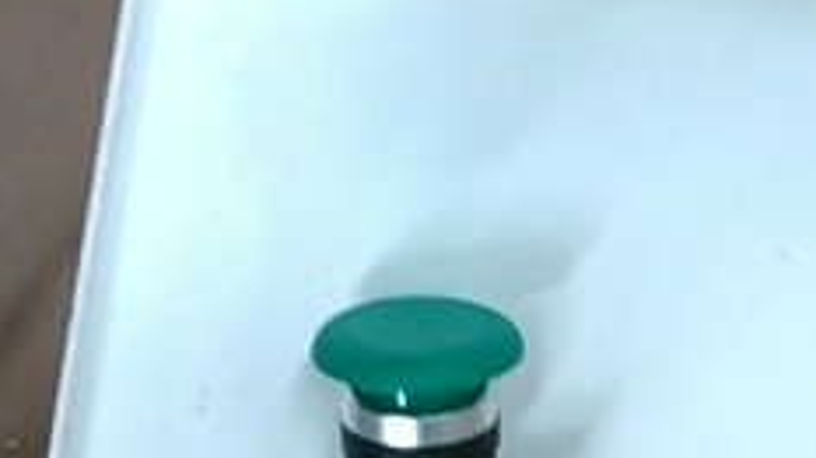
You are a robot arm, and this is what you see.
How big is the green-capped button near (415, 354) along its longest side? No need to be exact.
Around 4 cm, longest side.
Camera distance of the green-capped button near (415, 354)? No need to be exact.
About 24 cm from the camera.
